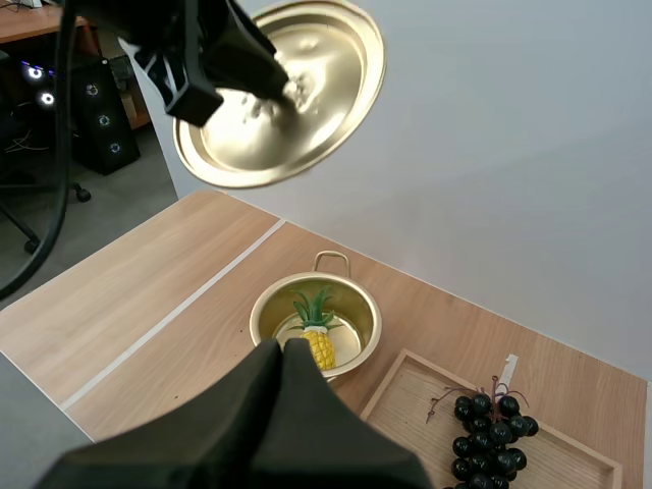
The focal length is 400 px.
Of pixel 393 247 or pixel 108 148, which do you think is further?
pixel 108 148

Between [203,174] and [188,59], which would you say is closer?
[188,59]

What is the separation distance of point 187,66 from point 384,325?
1.549 feet

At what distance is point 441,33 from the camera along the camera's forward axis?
1.326 ft

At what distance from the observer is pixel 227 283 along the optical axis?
0.639m

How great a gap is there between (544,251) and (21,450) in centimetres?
140.7

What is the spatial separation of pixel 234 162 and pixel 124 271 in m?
0.472

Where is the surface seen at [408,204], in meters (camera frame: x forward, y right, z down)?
(0.568, 0.114, -0.064)

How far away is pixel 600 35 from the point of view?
33.6 cm

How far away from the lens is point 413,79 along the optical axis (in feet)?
1.481

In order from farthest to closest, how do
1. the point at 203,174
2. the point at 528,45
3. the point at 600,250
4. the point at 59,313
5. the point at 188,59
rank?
the point at 59,313 > the point at 600,250 > the point at 528,45 > the point at 203,174 > the point at 188,59

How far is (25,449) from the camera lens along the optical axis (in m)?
1.105

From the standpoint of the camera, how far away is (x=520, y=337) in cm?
56.6

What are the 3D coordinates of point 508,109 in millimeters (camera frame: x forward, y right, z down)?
(413, 190, -147)

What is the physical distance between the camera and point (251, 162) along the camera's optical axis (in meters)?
0.278

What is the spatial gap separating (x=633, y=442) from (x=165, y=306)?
63.8cm

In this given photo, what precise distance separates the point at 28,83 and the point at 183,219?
1902 mm

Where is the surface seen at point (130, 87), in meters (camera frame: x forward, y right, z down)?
(2.266, -1.145, -0.937)

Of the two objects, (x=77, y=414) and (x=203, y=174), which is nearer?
(x=203, y=174)

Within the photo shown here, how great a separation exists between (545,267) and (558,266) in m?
0.016

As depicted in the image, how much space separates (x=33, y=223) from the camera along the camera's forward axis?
71.49 inches

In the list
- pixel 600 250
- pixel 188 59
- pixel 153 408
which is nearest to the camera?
pixel 188 59

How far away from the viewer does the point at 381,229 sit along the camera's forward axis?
0.631m
